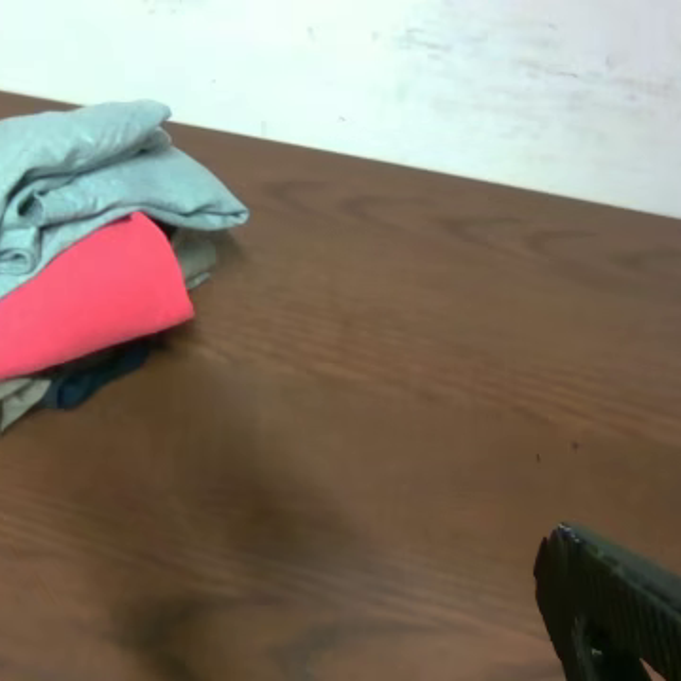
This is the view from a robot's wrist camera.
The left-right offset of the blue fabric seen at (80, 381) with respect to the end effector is 126 millimeters left.
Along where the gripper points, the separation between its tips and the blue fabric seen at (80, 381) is 321 millimeters.
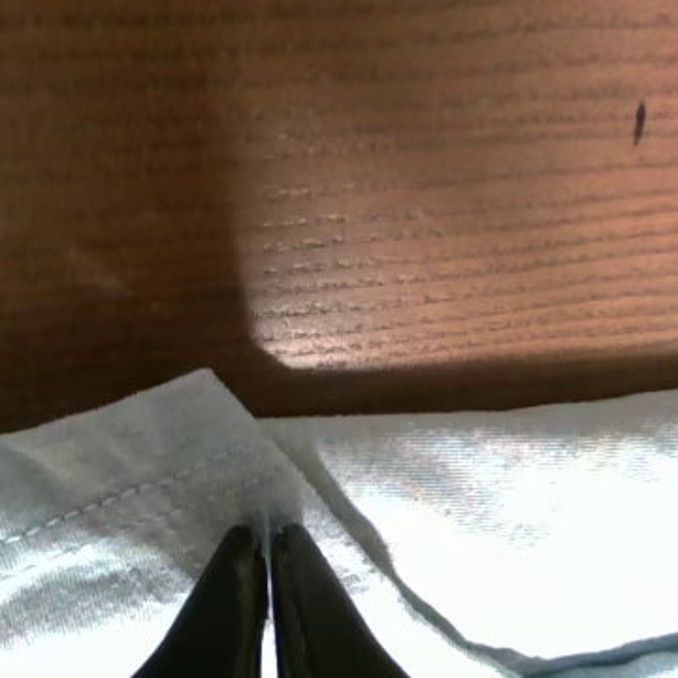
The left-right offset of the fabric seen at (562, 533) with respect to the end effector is 55 millimeters right.
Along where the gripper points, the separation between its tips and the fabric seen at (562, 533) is 15 millimeters.
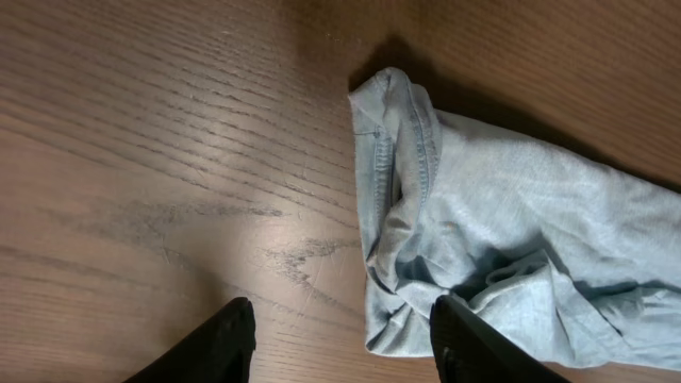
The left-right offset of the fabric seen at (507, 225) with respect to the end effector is 99 millimeters right.
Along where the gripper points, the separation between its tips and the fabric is 106 millimeters.
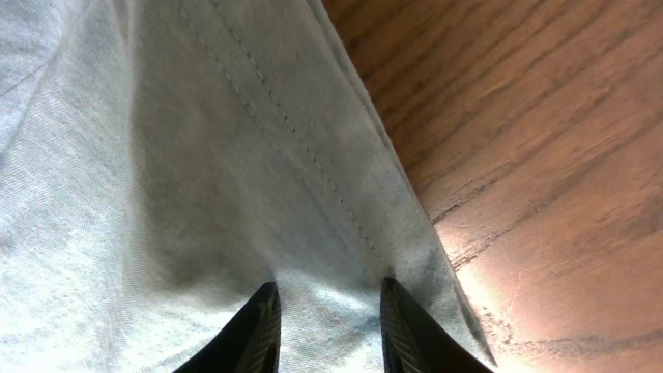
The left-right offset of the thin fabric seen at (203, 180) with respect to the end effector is 33 millimeters left.
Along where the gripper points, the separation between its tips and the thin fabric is 10 millimeters.
